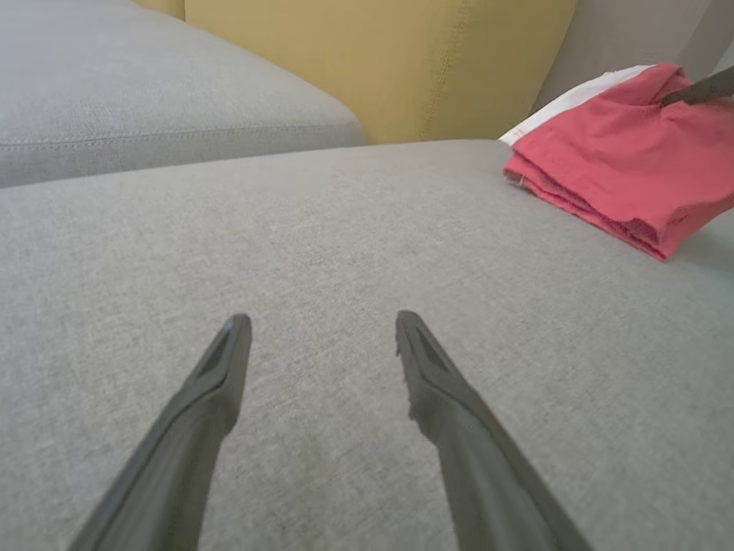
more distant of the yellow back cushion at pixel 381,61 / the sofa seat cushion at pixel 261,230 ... yellow back cushion
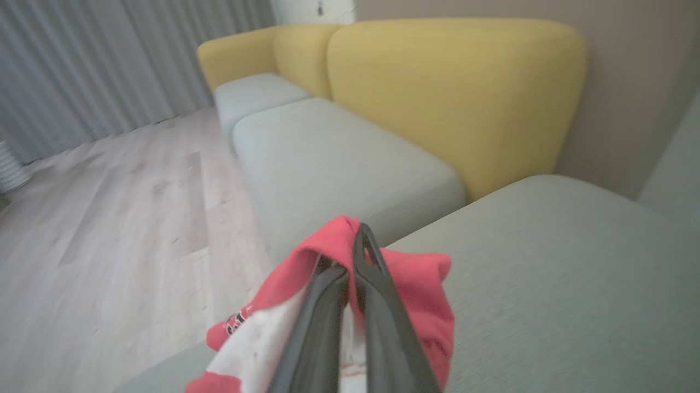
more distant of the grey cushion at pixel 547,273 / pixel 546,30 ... pixel 546,30
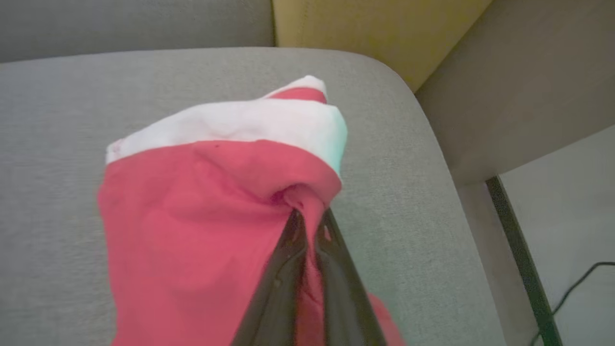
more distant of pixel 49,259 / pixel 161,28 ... pixel 161,28
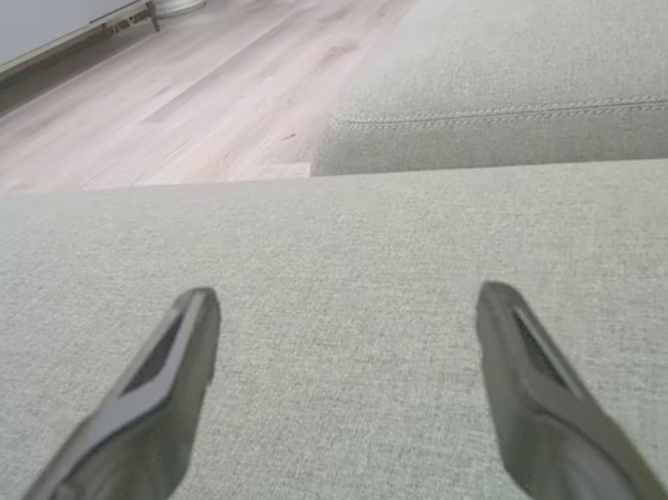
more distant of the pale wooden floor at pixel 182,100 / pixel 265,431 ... pale wooden floor at pixel 182,100
